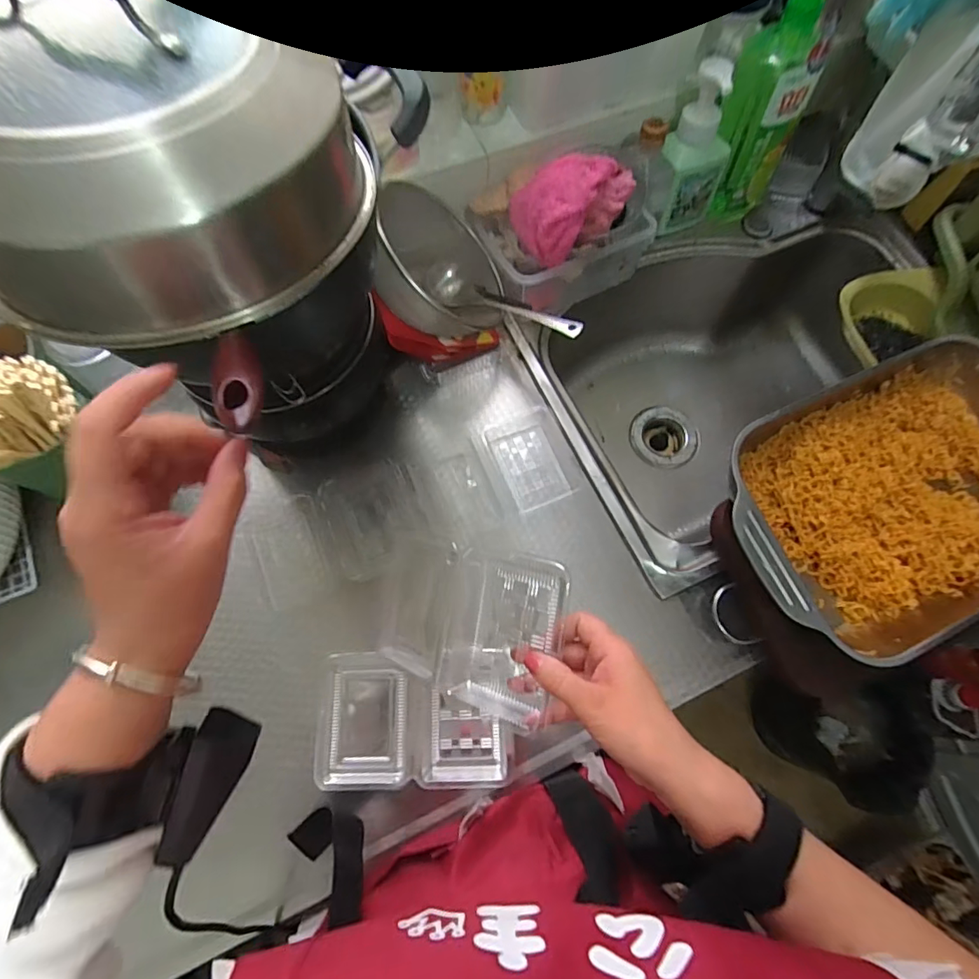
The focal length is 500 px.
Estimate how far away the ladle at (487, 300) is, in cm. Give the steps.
Endpoints: (437, 278), (575, 339)
Actual span ≈ 17.5 cm
Span in pixels = √((575 - 437)² + (339 - 278)²) = 151 px
Depth = focal length · actual span / span in pixels = 500 · 17.5 / 151 = 57.9 cm
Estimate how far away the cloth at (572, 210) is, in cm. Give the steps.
Endpoints: (518, 244), (630, 169)
Actual span ≈ 14.8 cm
Span in pixels = √((630 - 518)² + (244 - 169)²) = 135 px
Depth = focal length · actual span / span in pixels = 500 · 14.8 / 135 = 54.8 cm
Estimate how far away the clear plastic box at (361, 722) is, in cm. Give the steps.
Endpoints: (361, 653), (361, 791)
Actual span ≈ 13.2 cm
Span in pixels = 791 - 653 = 138 px
Depth = focal length · actual span / span in pixels = 500 · 13.2 / 138 = 47.8 cm
